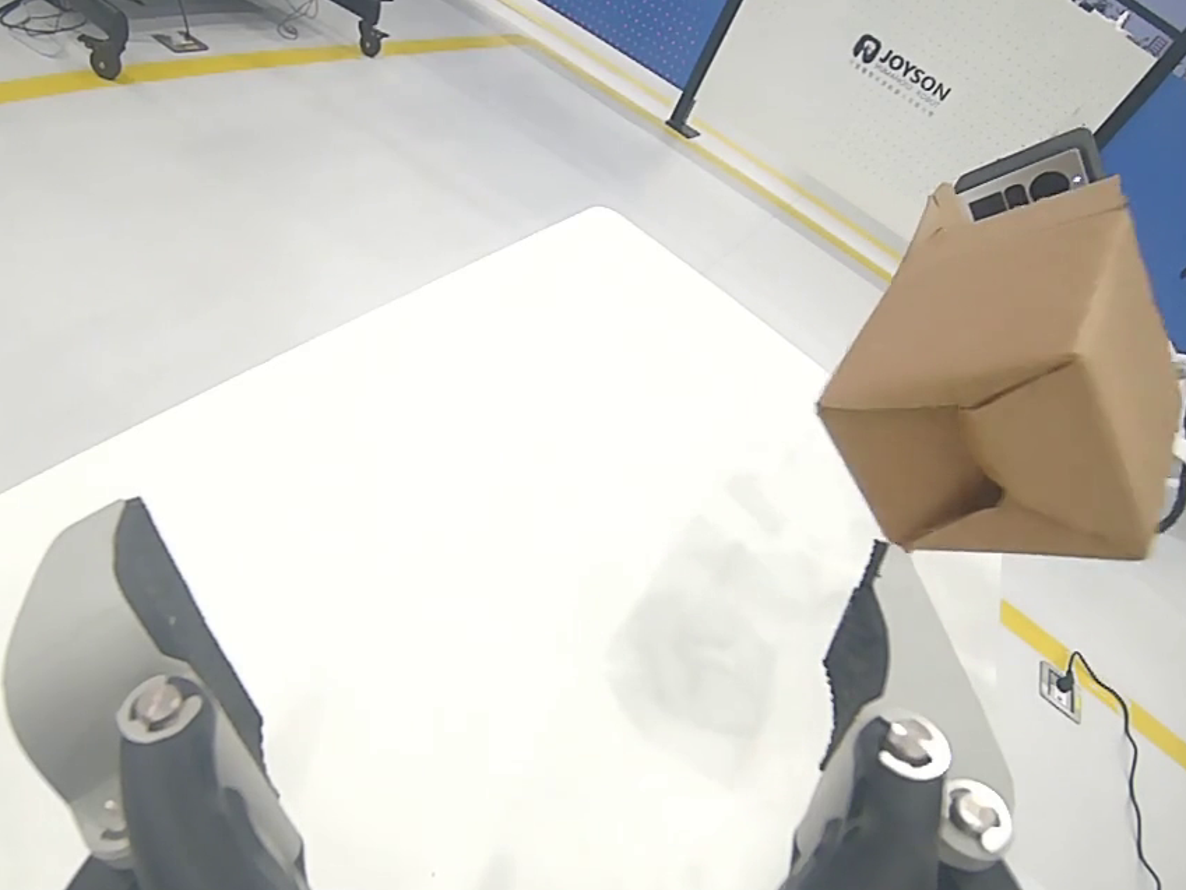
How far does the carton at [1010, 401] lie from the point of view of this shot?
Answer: approx. 193 millimeters
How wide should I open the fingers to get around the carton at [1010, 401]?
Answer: approx. 110 millimeters
